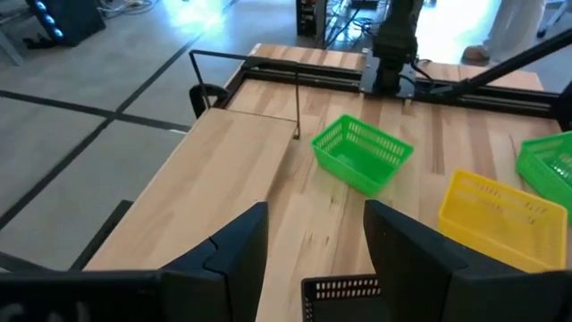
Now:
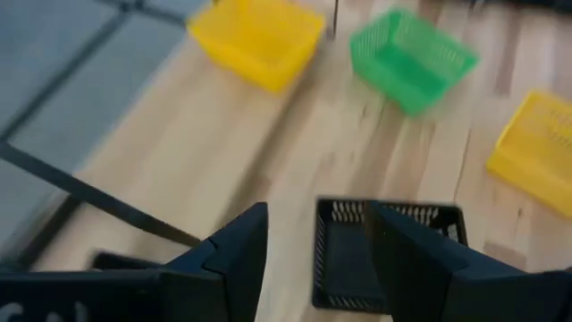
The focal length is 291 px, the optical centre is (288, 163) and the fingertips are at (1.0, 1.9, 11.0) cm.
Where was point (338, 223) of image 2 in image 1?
[321, 300]
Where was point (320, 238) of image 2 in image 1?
[308, 318]
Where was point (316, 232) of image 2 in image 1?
[304, 311]
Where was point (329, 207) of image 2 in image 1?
[313, 288]
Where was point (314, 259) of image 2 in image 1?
out of view
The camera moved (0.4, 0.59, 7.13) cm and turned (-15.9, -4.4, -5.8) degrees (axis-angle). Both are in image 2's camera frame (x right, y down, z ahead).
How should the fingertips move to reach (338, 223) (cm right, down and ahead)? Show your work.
Match in image 1: (321, 300)
Lens distortion: small
Without the rotation = (321, 300) rotated by (15.9, 4.4, 5.8) degrees = (331, 215)
Parallax in y = 215 − 223 = -8 px, too small to triangulate
Depth by eye ≈ 36.1 cm
Right of the camera = (x − centre x) × depth ÷ focal length = (338 − 288) × 36.1 ÷ 291 = 6.2 cm
Down from the camera = (y − centre y) × depth ÷ focal length = (223 − 163) × 36.1 ÷ 291 = 7.4 cm
Offset = (right, down, depth) − fingertips = (6.2, 7.4, 36.1) − (1.0, 1.9, 11.0) = (5.2, 5.5, 25.1) cm
Between the fingers? no
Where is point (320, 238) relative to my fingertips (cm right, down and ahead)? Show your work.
Match in image 1: (308, 318)
Lens distortion: small, but the shift is too small to rely on once the turn is undone
Depth by eye ≈ 32.9 cm
Right of the camera = (x − centre x) × depth ÷ focal length = (320 − 288) × 32.9 ÷ 291 = 3.6 cm
Down from the camera = (y − centre y) × depth ÷ focal length = (238 − 163) × 32.9 ÷ 291 = 8.5 cm
Offset = (right, down, depth) − fingertips = (3.6, 8.5, 32.9) − (1.0, 1.9, 11.0) = (2.6, 6.6, 21.9) cm
Between the fingers? no
